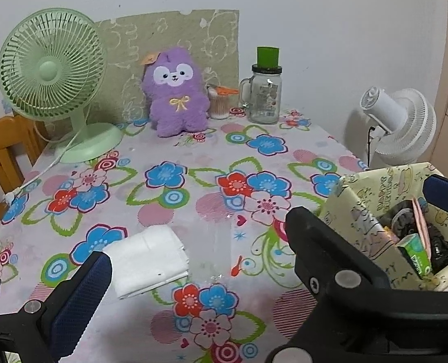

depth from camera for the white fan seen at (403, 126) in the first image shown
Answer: About 66.3 cm.
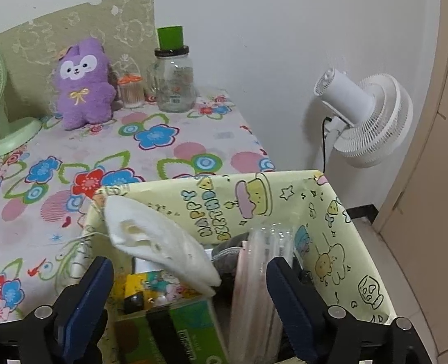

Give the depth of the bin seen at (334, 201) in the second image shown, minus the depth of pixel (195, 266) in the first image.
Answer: -9.1 cm.
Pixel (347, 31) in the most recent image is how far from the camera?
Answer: About 61.9 cm.
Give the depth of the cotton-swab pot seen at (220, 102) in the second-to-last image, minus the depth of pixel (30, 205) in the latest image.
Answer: 30.1 cm.
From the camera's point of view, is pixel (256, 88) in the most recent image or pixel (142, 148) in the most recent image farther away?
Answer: Pixel (256, 88) in the most recent image.
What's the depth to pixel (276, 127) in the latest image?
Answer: About 79.6 cm.
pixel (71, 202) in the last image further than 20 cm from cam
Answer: Yep.
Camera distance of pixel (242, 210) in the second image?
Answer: About 22.3 cm.
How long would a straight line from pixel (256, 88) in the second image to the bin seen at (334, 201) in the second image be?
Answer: About 58.0 cm.
